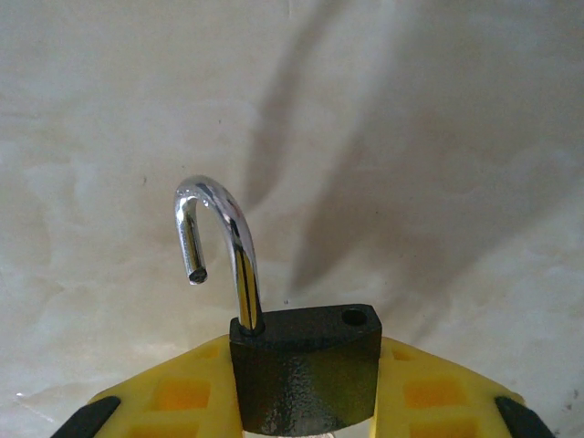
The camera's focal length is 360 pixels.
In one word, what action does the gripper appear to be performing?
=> Holding
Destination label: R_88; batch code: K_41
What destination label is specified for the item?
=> The specified destination label is R_88.
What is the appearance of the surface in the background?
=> The background is a pale, cream-coloured surface with faint mottling and soft shadows.
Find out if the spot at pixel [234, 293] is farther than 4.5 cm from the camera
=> Yes.
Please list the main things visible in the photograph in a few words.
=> Open padlock, yellow and black gripper fingers, pale surface
